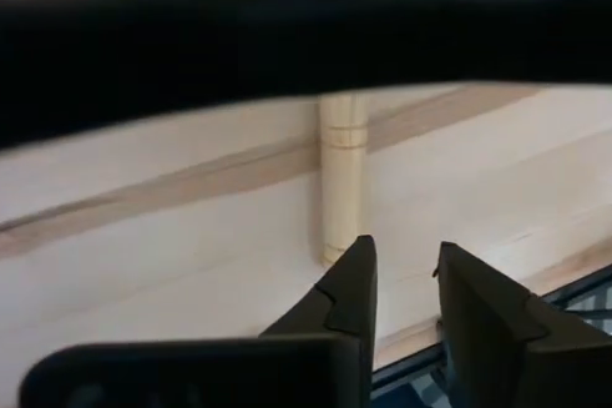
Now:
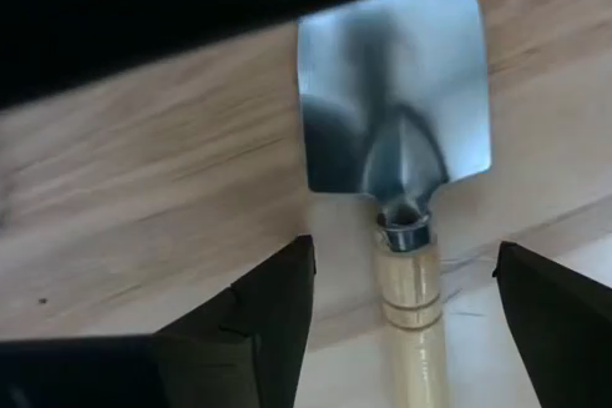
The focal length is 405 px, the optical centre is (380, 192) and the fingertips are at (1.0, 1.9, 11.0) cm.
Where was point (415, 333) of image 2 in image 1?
[347, 151]
